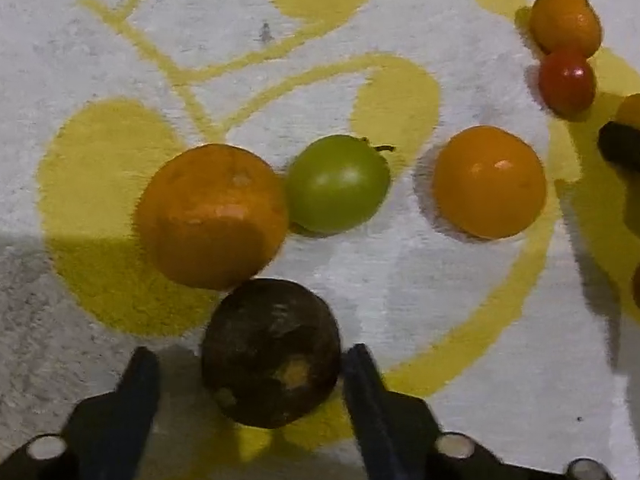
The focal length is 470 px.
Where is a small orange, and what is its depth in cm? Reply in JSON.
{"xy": [561, 14], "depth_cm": 15.9}
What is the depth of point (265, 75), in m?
0.155
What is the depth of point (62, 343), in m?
0.124
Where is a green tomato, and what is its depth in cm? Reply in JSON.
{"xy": [337, 183], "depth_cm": 12.8}
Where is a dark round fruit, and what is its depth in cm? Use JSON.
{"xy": [270, 351], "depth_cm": 11.0}
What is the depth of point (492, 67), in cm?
17.5
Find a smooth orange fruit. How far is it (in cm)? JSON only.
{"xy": [210, 217], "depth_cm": 10.9}
